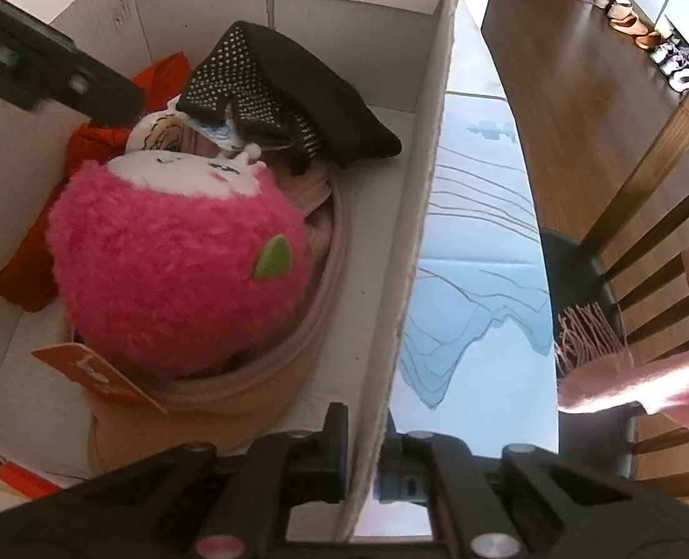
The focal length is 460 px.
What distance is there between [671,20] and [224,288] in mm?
2537

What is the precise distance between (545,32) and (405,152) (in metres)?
1.932

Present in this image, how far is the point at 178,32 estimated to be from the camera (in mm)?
293

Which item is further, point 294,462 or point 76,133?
point 76,133

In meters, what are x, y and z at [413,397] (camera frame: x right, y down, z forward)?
(0.032, 0.056, 0.216)

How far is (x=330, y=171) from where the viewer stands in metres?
0.253

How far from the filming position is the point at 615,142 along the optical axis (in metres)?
1.389

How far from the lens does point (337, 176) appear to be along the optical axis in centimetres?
27.4

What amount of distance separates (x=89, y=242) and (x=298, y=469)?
0.108 metres

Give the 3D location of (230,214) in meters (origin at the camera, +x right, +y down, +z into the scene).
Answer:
(-0.039, -0.022, 0.157)

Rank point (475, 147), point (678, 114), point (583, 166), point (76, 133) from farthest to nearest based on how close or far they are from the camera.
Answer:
1. point (583, 166)
2. point (678, 114)
3. point (475, 147)
4. point (76, 133)

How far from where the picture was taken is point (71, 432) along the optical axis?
0.653 ft

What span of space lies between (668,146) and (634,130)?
1.188 metres

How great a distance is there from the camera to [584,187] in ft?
4.156

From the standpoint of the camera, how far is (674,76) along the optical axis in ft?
5.203

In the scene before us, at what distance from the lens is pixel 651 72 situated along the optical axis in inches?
65.58

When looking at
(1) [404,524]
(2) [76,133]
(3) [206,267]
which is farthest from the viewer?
(2) [76,133]

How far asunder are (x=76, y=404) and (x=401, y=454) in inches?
7.33

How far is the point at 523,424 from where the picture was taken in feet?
0.689

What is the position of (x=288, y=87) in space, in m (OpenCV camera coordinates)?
(-0.029, -0.097, 0.223)

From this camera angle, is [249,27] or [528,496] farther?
[249,27]

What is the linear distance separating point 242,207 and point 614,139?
5.377 feet
